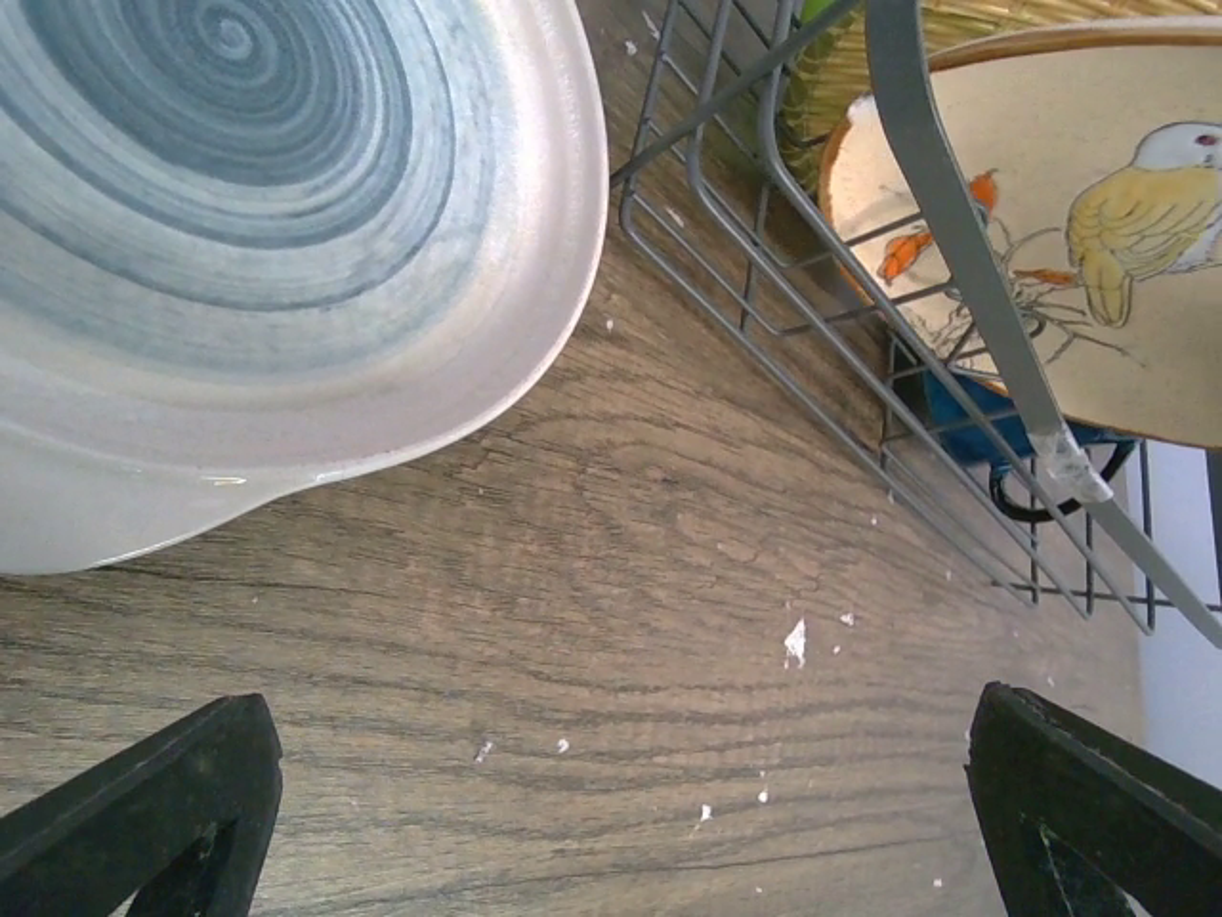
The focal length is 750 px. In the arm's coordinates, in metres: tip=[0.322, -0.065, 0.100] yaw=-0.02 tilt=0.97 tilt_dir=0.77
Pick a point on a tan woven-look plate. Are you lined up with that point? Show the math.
Tan woven-look plate: pixel (1138, 325)
Going straight down, the gripper lands at: (315, 691)
Gap right in the image ≈ 0.232 m
Gap up in the image ≈ 0.112 m
Image right, in the arm's axes = (cos(yaw), sin(yaw)) = (cos(-0.02), sin(-0.02)) = (1.000, -0.020)
Image up, in the arm's axes = (-sin(yaw), cos(yaw)) = (0.020, 1.000)
Move = gap right * image right + gap up * image up = 0.232 * (1.000, -0.020) + 0.112 * (0.020, 1.000) = (0.234, 0.107) m
Target = tip + move = (0.322, -0.065) + (0.234, 0.107) = (0.556, 0.042) m
Distance to move = sqrt(0.234^2 + 0.107^2) = 0.257 m
Lined up (within 0.02 m)? 0.257 >= 0.02, so no
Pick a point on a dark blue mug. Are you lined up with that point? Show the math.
Dark blue mug: pixel (961, 438)
Going straight down, the gripper lands at: (315, 691)
Gap right in the image ≈ 0.295 m
Gap up in the image ≈ 0.096 m
Image right, in the arm's axes = (cos(yaw), sin(yaw)) = (cos(-0.02), sin(-0.02)) = (1.000, -0.020)
Image up, in the arm's axes = (-sin(yaw), cos(yaw)) = (0.020, 1.000)
Move = gap right * image right + gap up * image up = 0.295 * (1.000, -0.020) + 0.096 * (0.020, 1.000) = (0.297, 0.090) m
Target = tip + move = (0.322, -0.065) + (0.297, 0.090) = (0.619, 0.025) m
Distance to move = sqrt(0.297^2 + 0.090^2) = 0.310 m
Lined up (within 0.02 m)? 0.310 >= 0.02, so no
